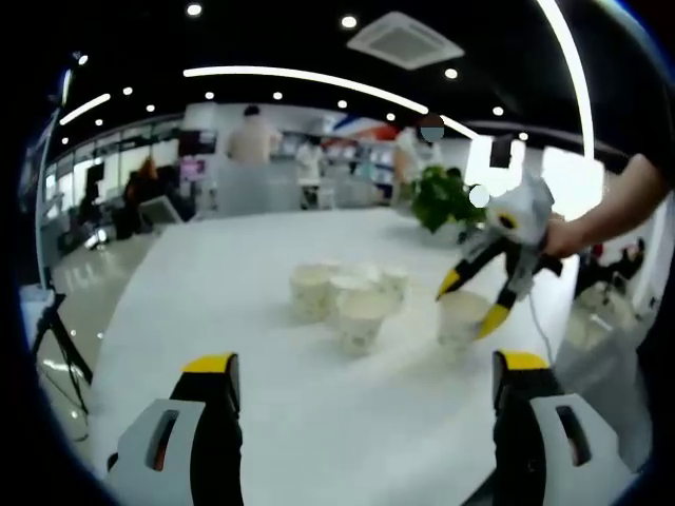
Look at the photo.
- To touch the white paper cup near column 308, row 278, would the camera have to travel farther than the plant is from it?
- No.
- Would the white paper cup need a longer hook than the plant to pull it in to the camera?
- No.
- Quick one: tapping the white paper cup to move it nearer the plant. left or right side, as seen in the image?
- Left.
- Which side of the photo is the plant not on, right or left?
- Left.
